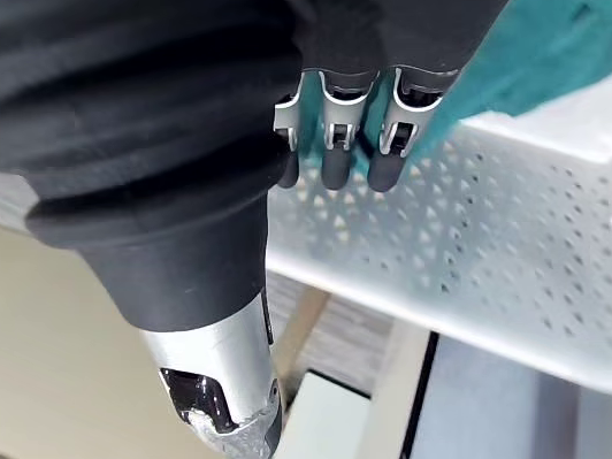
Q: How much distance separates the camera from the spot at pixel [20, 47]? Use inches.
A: around 1.6 inches
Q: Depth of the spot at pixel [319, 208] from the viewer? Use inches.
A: around 7.7 inches
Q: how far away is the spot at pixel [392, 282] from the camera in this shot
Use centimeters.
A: around 19.2 centimeters
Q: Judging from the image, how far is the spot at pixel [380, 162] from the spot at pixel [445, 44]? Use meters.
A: around 0.078 meters
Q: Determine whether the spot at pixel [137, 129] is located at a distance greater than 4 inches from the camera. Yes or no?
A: no
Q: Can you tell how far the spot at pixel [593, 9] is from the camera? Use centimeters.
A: around 12.4 centimeters
